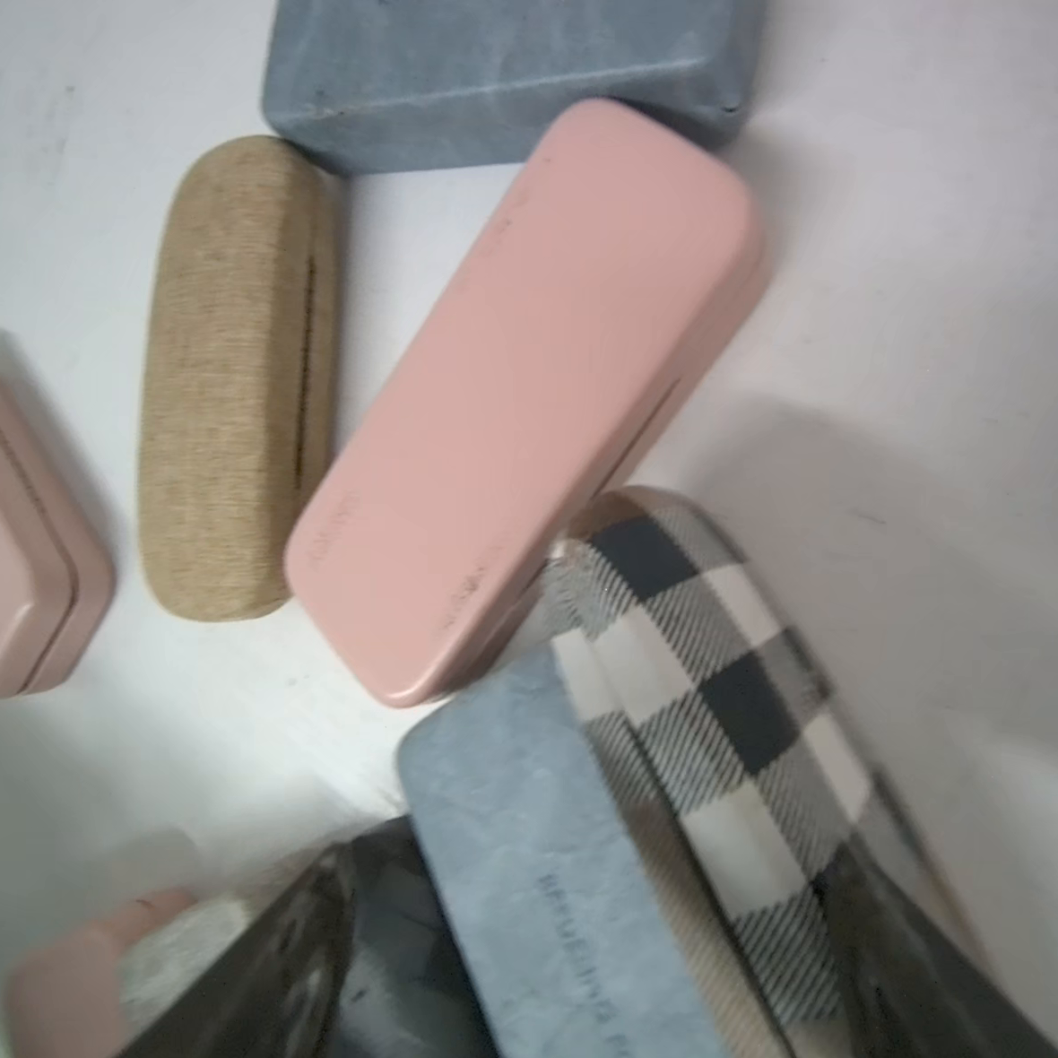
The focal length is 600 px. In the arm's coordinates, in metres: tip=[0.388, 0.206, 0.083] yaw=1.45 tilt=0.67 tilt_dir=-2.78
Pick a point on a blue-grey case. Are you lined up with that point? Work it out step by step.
Blue-grey case: pixel (530, 837)
Where the gripper would land if it went straight down: (671, 764)
Error right in the picture ~ -0.020 m
Error up in the picture ~ -0.004 m
Picture right, in the arm's axes = (cos(yaw), sin(yaw)) = (cos(1.45), sin(1.45)) = (0.121, 0.993)
Picture up, in the arm's axes = (-sin(yaw), cos(yaw)) = (-0.993, 0.121)
Move = error right * picture right + error up * picture up = -0.020 * (0.121, 0.993) + (-0.004) * (-0.993, 0.121) = (0.002, -0.020) m
Goal = tip + move = (0.388, 0.206) + (0.002, -0.020) = (0.390, 0.186) m
Distance to move = sqrt(0.002**2 + (-0.020)**2) = 0.02010 m
Lined up (within 0.02 m)? 0.02010 >= 0.02, so no
